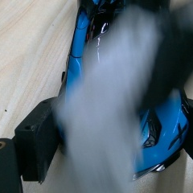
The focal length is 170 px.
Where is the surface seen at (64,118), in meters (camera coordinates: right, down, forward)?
(-0.014, 0.010, 0.079)

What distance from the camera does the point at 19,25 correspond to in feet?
0.481

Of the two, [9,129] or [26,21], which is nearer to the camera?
[9,129]

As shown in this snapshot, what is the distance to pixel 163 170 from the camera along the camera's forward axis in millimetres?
93

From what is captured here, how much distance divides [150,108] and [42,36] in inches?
4.20

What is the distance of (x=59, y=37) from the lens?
139 millimetres

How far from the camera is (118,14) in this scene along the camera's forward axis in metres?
0.089

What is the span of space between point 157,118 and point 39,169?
5.1cm

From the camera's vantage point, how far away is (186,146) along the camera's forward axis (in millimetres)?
80

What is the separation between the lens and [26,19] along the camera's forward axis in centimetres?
15.0

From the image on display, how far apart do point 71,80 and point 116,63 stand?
0.023 metres

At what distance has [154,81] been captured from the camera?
78 mm

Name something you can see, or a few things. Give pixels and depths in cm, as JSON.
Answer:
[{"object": "glossy blue toy car", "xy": [167, 120], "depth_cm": 7.3}]

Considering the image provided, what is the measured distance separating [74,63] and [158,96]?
0.043 metres

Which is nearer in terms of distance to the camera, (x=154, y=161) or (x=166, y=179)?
(x=154, y=161)

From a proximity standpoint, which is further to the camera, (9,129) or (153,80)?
(9,129)

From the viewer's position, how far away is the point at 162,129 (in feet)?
0.236

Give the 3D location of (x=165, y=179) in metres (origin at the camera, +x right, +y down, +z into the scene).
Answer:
(0.037, 0.044, 0.092)
